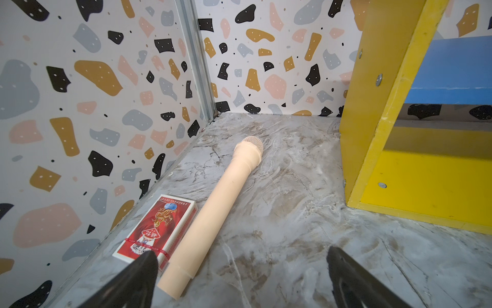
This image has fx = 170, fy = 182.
Q: In which direction and by how much should the end effector translate sideways to align with the small red card box at pixel 157,226? Tell me briefly.
A: Around 10.5 centimeters to the left.
Q: In this wrist-cam shot, is the beige stick at pixel 220,208 on the left or the right side of the fingers? Tell me briefly.
A: It's left for the beige stick at pixel 220,208.
Q: What's the camera depth reading for the small red card box at pixel 157,226? Tell me briefly.
A: It's roughly 21.7 centimeters from the lens.
Q: Guess how far the beige stick at pixel 220,208 is from the lens. Tell me briefly.
A: It's roughly 21.8 centimeters from the lens.
